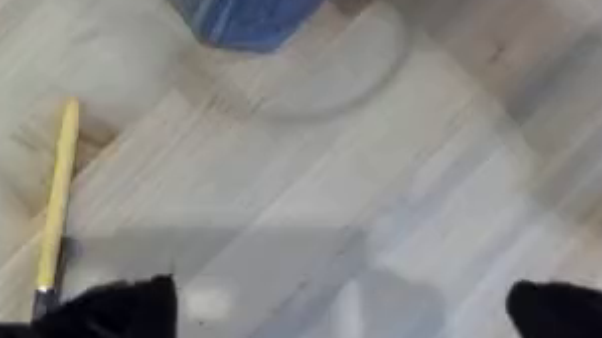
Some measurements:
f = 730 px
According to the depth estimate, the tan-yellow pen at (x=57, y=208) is 40.7cm from the camera.
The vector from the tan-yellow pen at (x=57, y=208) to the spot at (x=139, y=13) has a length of 12.7cm.
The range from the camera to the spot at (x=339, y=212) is 43.9cm.
